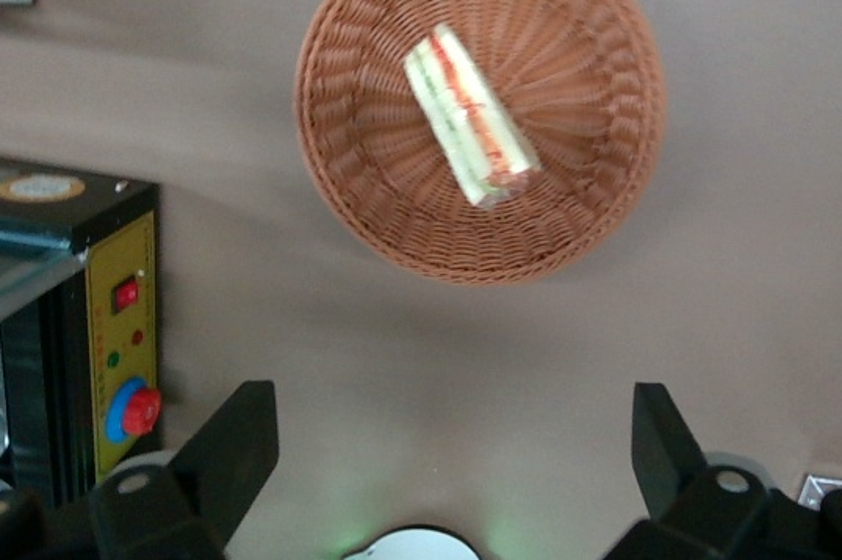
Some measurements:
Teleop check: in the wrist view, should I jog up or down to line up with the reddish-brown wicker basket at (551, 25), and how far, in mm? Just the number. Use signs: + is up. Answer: +135
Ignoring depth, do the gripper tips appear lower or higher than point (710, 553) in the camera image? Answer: higher
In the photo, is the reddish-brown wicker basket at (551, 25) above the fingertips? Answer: yes
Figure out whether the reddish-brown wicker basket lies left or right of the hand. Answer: right
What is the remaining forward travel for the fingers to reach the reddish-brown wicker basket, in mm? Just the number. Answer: 363
